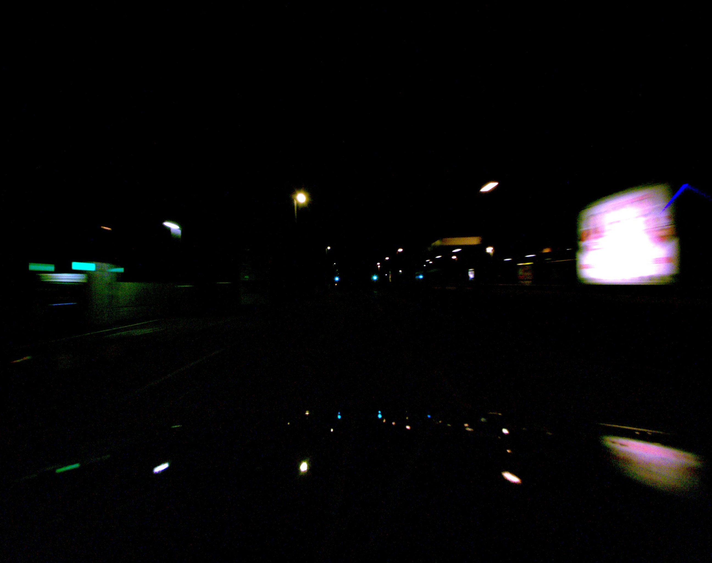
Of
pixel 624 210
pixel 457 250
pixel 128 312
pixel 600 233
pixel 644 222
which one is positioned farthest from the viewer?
pixel 457 250

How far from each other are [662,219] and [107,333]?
46.0 feet

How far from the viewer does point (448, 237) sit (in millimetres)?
13906

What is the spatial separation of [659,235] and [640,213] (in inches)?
19.6

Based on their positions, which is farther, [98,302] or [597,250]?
[98,302]

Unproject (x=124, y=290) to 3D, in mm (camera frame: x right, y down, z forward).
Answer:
(-9843, 267, 10557)

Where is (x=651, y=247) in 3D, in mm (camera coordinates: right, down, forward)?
(4758, -598, 4046)

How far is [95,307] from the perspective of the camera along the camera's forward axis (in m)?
8.35

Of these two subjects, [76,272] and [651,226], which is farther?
[76,272]

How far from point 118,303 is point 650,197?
52.8ft

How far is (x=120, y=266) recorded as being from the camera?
22.6m

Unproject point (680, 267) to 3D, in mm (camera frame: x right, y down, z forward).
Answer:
(4885, -259, 3777)

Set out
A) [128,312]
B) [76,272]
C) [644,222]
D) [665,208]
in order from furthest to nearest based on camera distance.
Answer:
[128,312] > [76,272] > [644,222] > [665,208]

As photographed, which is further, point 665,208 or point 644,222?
point 644,222

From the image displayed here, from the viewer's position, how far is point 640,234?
4158 mm

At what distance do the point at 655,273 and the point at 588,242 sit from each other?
4.04 feet

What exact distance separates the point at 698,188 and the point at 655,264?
134 feet

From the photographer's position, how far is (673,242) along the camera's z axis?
3772mm

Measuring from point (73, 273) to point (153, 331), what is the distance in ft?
9.68

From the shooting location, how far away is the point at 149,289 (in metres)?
11.3

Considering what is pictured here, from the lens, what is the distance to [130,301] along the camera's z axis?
1072 cm

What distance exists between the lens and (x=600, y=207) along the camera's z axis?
190 inches

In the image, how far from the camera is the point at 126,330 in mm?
8871
